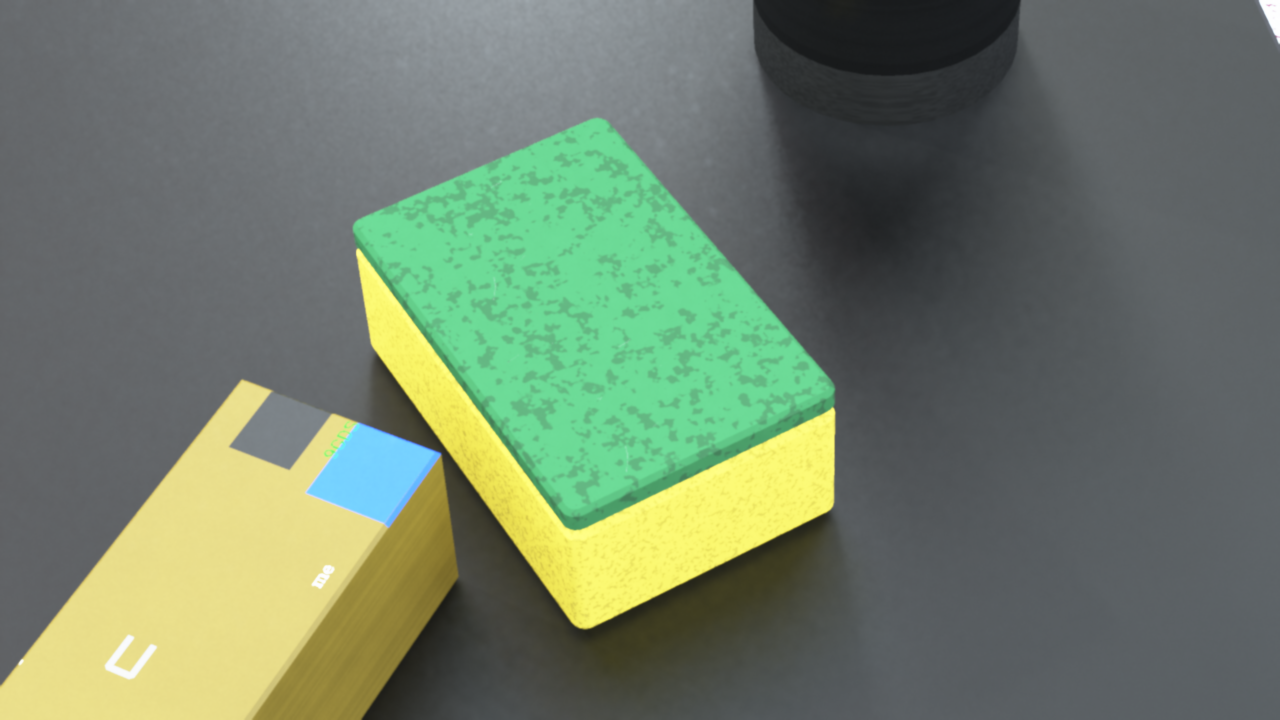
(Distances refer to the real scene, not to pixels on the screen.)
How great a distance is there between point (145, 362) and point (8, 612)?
0.221ft

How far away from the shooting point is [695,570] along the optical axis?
564 mm

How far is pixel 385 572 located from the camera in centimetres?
53.6

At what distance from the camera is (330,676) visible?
528 mm

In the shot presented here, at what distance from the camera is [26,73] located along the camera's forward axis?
0.67 m

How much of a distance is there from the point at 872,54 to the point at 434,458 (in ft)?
0.51

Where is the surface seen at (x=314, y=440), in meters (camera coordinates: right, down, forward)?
(-0.060, 0.015, 0.544)

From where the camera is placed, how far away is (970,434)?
58.9 centimetres

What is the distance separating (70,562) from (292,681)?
0.271ft

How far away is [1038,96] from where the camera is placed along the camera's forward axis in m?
0.65

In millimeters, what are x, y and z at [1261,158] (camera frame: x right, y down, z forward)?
(135, -44, 638)

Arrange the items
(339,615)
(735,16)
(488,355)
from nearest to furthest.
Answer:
1. (339,615)
2. (488,355)
3. (735,16)

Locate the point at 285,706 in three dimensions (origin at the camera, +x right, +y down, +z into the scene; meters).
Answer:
(-0.062, 0.061, 0.515)

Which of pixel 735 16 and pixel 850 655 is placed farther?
pixel 735 16

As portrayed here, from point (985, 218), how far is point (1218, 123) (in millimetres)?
60

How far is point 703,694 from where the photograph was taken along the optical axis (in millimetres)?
549

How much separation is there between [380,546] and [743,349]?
0.08 m

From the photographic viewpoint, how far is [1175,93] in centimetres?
65.3

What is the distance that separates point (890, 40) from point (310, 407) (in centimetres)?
16.1

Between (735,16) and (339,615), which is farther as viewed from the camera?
(735,16)

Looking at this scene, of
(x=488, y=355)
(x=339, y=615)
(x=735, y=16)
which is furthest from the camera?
(x=735, y=16)

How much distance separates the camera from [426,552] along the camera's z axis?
0.55m

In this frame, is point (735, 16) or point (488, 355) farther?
point (735, 16)
